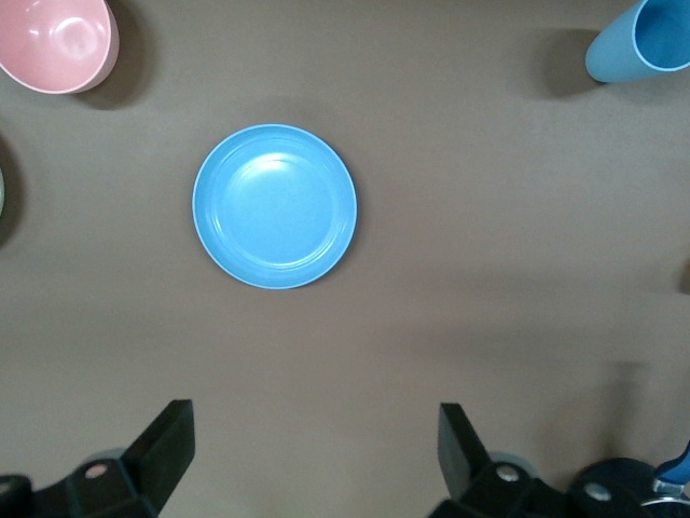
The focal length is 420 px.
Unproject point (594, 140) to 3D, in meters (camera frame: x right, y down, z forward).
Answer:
(0.304, -0.148, 0.510)

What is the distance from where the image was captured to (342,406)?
0.579 m

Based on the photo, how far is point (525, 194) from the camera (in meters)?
0.522

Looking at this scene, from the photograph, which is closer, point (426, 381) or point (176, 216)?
point (176, 216)

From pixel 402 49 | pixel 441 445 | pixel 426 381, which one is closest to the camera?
pixel 441 445

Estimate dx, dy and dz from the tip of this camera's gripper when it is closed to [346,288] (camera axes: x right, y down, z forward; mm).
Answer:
(9, -23, 383)

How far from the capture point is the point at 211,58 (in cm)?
49.3

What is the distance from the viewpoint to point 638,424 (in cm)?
58.4

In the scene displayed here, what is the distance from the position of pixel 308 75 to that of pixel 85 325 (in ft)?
1.442

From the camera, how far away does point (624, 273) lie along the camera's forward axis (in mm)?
542

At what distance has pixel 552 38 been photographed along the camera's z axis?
0.488 meters

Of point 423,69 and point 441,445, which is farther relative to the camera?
point 423,69

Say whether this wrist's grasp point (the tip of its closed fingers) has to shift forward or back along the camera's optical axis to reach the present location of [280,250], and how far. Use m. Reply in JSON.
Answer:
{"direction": "forward", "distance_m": 0.367}

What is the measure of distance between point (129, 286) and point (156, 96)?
0.244 meters

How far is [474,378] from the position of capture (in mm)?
570

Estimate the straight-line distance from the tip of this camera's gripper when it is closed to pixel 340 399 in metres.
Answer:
0.434

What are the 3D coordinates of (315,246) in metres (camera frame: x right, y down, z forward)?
(-0.041, -0.018, 0.529)

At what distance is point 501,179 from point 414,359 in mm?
260

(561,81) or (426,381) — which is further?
(426,381)

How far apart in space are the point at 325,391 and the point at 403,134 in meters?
0.355

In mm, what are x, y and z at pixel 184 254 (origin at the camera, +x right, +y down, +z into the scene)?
(-211, -8, 539)

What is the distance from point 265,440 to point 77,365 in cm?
28.0

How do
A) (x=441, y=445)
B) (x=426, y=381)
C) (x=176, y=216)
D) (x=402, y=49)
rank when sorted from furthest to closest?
1. (x=426, y=381)
2. (x=176, y=216)
3. (x=402, y=49)
4. (x=441, y=445)

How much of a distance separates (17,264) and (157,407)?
0.863ft

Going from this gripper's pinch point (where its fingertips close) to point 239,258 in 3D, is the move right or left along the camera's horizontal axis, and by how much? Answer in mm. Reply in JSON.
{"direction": "left", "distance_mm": 126}

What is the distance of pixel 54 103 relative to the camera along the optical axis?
503mm

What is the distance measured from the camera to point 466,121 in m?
0.506
